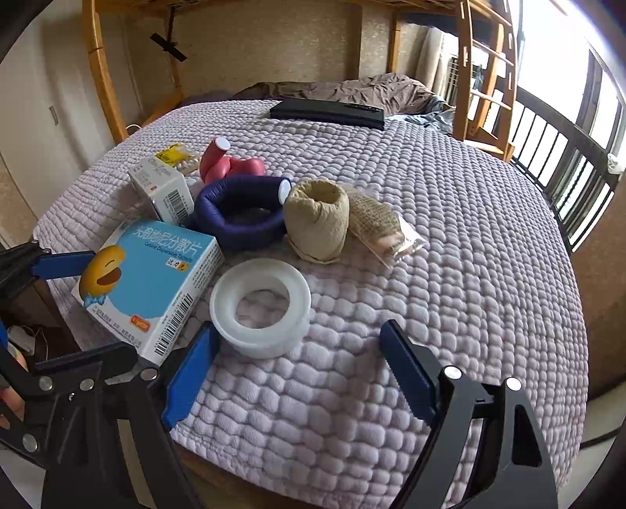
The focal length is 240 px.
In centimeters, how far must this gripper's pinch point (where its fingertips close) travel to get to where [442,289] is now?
8.8

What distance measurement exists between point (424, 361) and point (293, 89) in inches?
73.99

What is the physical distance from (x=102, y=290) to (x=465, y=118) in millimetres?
1243

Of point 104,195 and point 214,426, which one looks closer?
point 214,426

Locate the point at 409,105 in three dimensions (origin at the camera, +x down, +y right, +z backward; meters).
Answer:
(-1.185, 0.808, -1.405)

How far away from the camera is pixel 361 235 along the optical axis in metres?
0.139

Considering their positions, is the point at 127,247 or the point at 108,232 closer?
the point at 127,247

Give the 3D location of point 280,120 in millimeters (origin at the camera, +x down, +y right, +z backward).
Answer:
(-194, -29, -286)

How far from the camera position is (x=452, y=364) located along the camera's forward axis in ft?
0.337

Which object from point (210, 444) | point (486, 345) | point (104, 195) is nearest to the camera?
point (210, 444)

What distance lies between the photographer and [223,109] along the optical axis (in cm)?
34.2

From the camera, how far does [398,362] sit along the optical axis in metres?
0.089

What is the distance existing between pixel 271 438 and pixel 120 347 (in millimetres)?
78

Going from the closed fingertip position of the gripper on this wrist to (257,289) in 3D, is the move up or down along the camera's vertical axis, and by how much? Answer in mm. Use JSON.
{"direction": "up", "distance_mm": 22}

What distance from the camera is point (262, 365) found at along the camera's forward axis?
108 millimetres

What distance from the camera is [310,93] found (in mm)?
1391

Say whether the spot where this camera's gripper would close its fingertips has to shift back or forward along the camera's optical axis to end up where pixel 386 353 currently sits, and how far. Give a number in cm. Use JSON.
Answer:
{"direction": "back", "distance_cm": 2.6}

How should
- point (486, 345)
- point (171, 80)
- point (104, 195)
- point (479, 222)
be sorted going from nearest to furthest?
1. point (486, 345)
2. point (479, 222)
3. point (104, 195)
4. point (171, 80)

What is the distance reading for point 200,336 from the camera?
94 millimetres

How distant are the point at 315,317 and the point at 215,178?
121 mm

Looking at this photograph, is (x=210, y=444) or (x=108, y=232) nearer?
(x=210, y=444)

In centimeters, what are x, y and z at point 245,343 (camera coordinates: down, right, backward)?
(3.5, -2.5, -10.1)

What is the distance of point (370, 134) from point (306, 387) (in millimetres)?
274

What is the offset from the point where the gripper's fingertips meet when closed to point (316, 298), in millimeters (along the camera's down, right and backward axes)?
(-18, 7, -1)

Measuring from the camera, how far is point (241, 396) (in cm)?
9.9

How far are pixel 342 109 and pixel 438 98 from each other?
1.692 metres

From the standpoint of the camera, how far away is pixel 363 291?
13.2 cm
